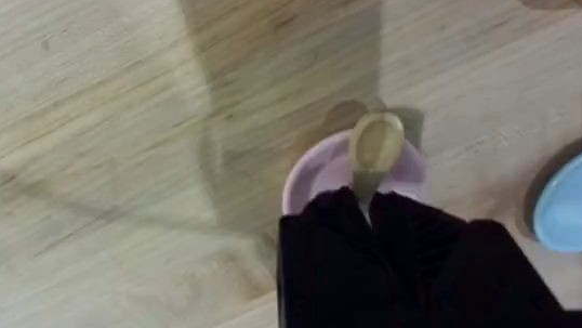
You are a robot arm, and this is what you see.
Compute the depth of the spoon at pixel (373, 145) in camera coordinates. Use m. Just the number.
0.202
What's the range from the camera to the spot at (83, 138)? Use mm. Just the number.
181
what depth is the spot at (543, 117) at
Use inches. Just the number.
9.0
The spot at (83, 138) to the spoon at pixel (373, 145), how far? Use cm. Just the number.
14.1
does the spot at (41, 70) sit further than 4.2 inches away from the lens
yes
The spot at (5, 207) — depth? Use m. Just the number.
0.189
